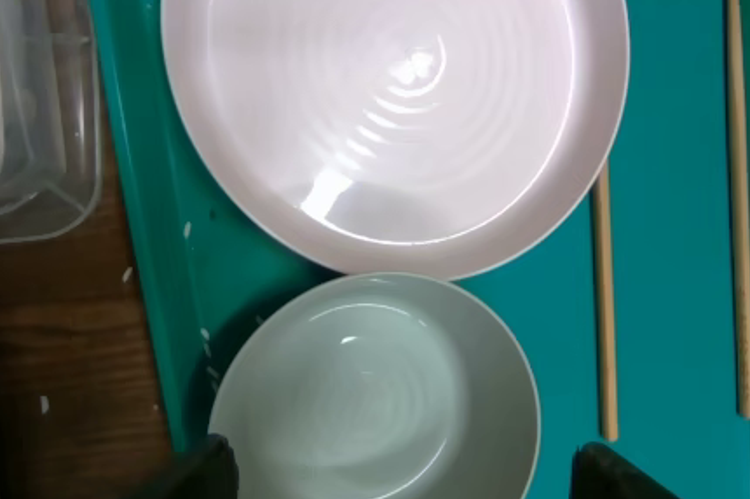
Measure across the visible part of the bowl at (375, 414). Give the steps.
Physical size ≈ 11.9 cm
Edge pixels: (210, 425), (539, 425)
Apparent size = 539 - 210 = 329 px
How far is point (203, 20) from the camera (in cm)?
20.7
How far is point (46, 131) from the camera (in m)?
0.19
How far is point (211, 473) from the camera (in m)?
0.08
